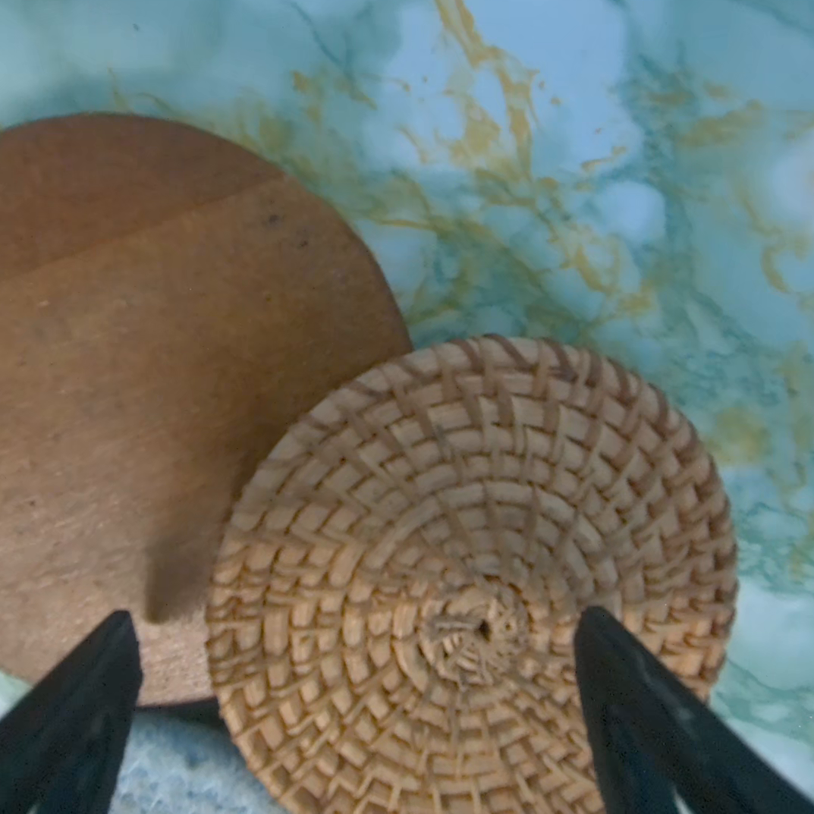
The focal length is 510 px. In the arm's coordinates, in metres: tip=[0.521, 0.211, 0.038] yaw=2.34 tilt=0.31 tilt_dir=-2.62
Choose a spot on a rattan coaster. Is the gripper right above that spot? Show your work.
Rattan coaster: at (470, 533)
Going straight down, the gripper lands at: (344, 628)
Error right in the image: about 0.024 m
Error up in the image: about 0.017 m
Image right, in the arm's axes = (cos(yaw), sin(yaw)) = (cos(2.34), sin(2.34)) = (-0.696, 0.718)
Image up, in the arm's axes = (-sin(yaw), cos(yaw)) = (-0.718, -0.696)
Move = error right * image right + error up * image up = 0.024 * (-0.696, 0.718) + 0.017 * (-0.718, -0.696) = (-0.029, 0.005) m
Target = tip + move = (0.521, 0.211) + (-0.029, 0.005) = (0.492, 0.216) m
Distance to move = sqrt((-0.029)^2 + 0.005^2) = 0.029 m
Lined up (within 0.02 m)? 0.029 >= 0.02, so no
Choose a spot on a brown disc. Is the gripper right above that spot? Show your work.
Brown disc: at (90, 409)
Going straight down, the gripper lands at: (344, 628)
Error right in the image: about -0.048 m
Error up in the image: about 0.038 m
Image right, in the arm's axes = (cos(yaw), sin(yaw)) = (cos(2.34), sin(2.34)) = (-0.696, 0.718)
Image up, in the arm's axes = (-sin(yaw), cos(yaw)) = (-0.718, -0.696)
Move = error right * image right + error up * image up = -0.048 * (-0.696, 0.718) + 0.038 * (-0.718, -0.696) = (0.006, -0.061) m
Target = tip + move = (0.521, 0.211) + (0.006, -0.061) = (0.527, 0.150) m
Distance to move = sqrt(0.006^2 + (-0.061)^2) = 0.061 m
Lined up (within 0.02 m)? 0.061 >= 0.02, so no
